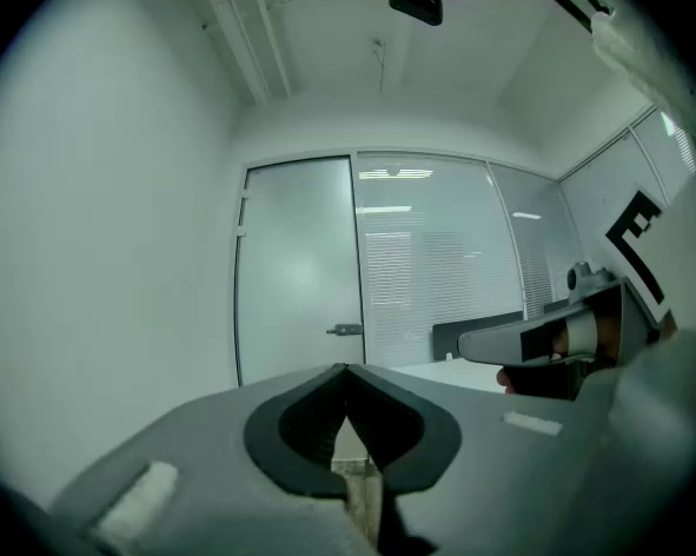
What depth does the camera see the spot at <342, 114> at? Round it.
135 cm
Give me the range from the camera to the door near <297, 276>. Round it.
113 cm
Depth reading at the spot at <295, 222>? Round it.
120 cm
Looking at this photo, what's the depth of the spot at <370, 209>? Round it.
118 cm
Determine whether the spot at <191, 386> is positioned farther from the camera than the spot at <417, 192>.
no
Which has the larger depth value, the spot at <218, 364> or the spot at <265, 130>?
the spot at <265, 130>
